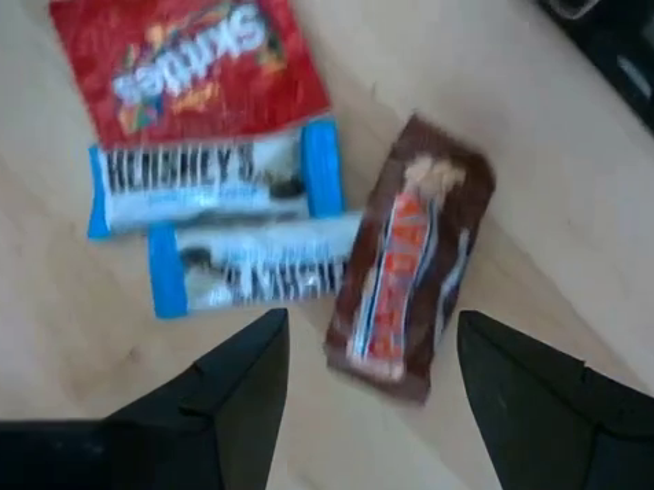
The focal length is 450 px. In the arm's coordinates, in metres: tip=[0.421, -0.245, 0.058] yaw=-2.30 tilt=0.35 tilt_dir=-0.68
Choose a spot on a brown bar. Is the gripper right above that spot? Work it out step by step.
Brown bar: pixel (410, 255)
Going straight down, the gripper lands at: (368, 308)
Error right in the picture ~ 0.014 m
Error up in the picture ~ 0.018 m
Picture right, in the arm's axes = (cos(yaw), sin(yaw)) = (cos(-2.30), sin(-2.30)) = (-0.666, -0.746)
Picture up, in the arm's axes = (-sin(yaw), cos(yaw)) = (0.746, -0.666)
Move = error right * picture right + error up * picture up = 0.014 * (-0.666, -0.746) + 0.018 * (0.746, -0.666) = (0.004, -0.022) m
Goal = tip + move = (0.421, -0.245) + (0.004, -0.022) = (0.425, -0.267) m
Distance to move = sqrt(0.004**2 + (-0.022)**2) = 0.022 m
Lined up (within 0.02 m)? 0.022 >= 0.02, so no
